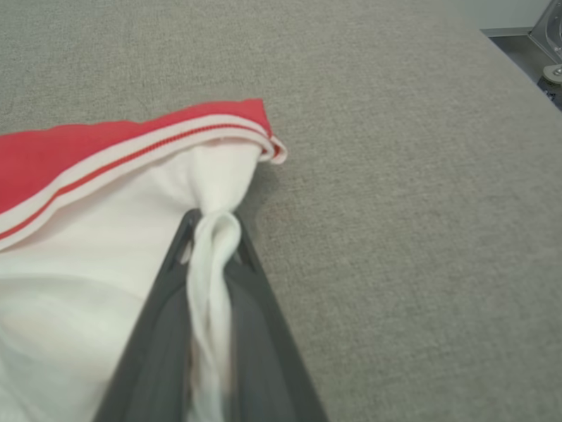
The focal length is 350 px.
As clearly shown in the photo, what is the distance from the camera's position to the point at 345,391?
0.12 meters

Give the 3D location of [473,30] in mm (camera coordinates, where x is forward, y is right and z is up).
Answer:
(242, 124, 118)

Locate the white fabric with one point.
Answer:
(209, 280)

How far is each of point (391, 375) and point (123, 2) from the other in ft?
0.90

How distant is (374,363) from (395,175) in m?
0.08

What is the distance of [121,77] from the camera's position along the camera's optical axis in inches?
7.08

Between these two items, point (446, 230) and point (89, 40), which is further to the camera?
point (89, 40)

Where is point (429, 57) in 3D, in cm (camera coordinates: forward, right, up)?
(21.8, 8.7, 9.1)

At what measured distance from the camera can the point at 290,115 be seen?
17.8 centimetres

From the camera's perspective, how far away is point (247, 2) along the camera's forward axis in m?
0.24

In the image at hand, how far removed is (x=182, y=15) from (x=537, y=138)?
217mm

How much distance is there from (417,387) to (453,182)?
0.09 metres

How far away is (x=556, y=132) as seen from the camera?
19.5 cm

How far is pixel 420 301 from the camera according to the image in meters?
0.14

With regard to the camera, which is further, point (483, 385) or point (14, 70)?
point (14, 70)

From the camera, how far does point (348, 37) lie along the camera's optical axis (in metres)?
0.22

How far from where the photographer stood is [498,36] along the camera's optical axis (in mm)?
796

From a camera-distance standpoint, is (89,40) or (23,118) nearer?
(23,118)
